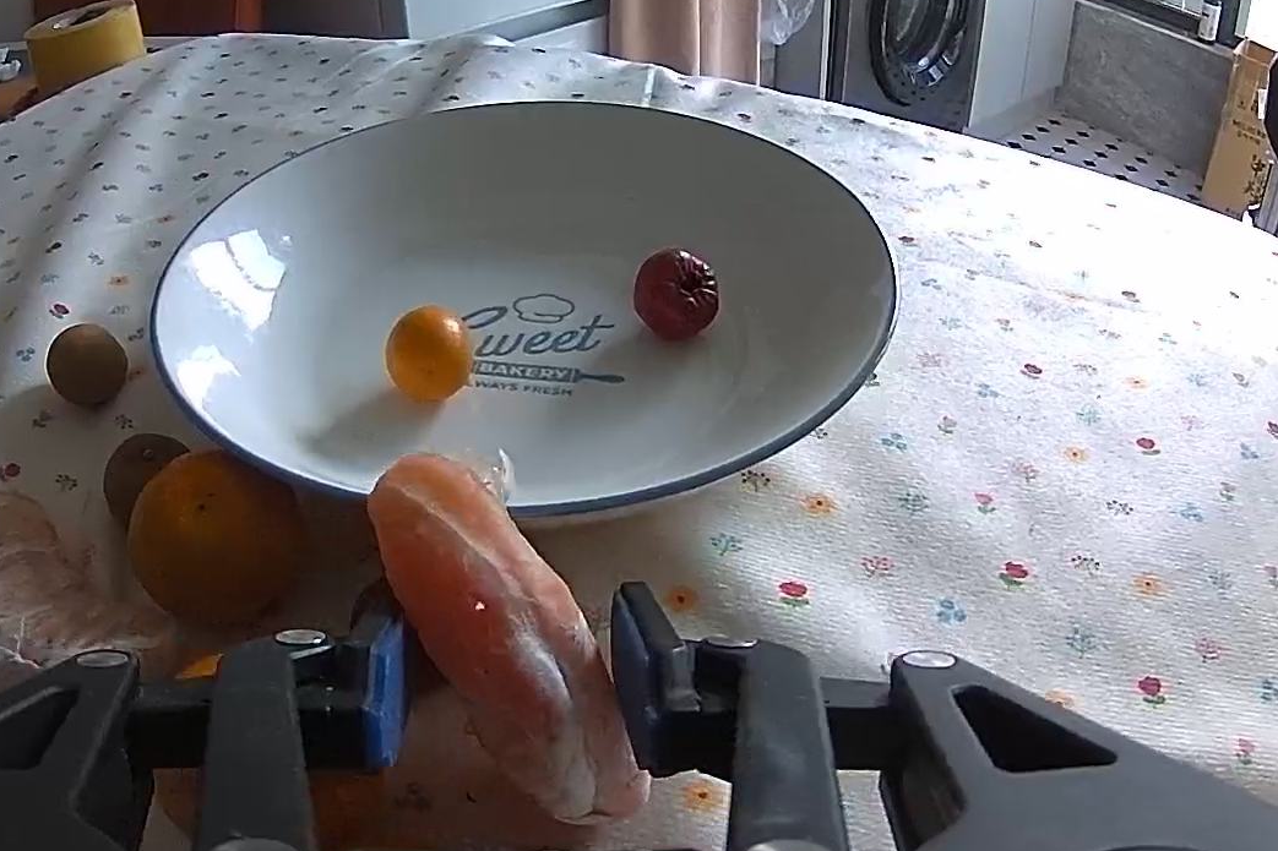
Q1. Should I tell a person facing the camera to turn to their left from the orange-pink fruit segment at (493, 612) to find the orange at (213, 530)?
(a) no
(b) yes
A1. (a)

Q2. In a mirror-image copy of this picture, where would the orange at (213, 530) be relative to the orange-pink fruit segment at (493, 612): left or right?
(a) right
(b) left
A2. (a)

